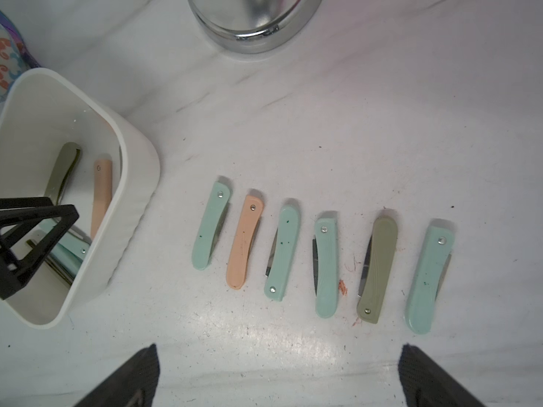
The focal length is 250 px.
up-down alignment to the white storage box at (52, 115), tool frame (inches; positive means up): 2.4
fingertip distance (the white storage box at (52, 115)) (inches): 14.4
